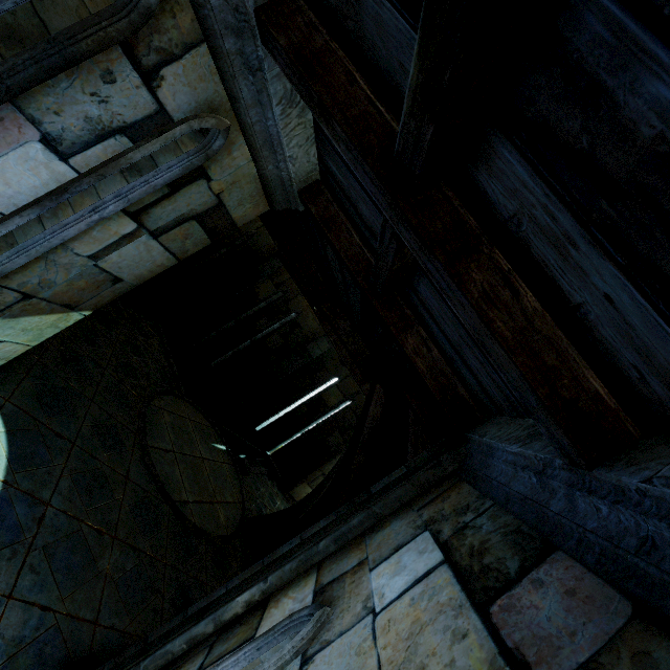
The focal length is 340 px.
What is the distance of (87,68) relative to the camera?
186cm

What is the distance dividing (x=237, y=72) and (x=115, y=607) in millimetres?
5337

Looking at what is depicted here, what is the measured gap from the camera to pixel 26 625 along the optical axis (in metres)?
2.92

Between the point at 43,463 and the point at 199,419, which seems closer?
the point at 43,463

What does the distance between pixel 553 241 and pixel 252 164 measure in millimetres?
2724

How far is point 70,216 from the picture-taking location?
2.56 metres

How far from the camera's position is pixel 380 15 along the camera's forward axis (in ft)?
4.73

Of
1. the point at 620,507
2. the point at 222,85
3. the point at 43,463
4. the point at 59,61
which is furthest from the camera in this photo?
the point at 43,463

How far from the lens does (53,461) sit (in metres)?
4.06

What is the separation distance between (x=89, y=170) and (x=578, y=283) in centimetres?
300

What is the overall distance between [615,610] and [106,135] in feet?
11.1

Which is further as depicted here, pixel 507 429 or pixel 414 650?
pixel 507 429

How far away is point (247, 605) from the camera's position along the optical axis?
103 inches

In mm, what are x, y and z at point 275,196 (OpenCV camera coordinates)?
(-639, -1498, 3617)

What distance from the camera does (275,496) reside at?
10211mm

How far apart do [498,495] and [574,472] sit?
0.61 m

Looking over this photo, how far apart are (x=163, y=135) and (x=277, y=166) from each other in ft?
3.57

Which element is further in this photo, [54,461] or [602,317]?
[54,461]

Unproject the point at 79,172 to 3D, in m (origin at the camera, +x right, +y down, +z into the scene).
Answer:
(-1.77, -1.12, 2.31)

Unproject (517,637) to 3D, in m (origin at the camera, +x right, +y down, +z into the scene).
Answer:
(0.60, 1.00, 1.10)

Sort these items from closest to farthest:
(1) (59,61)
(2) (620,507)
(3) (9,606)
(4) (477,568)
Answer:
1. (2) (620,507)
2. (4) (477,568)
3. (1) (59,61)
4. (3) (9,606)

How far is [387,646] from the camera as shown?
141cm

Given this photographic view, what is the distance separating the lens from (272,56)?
6.60 feet
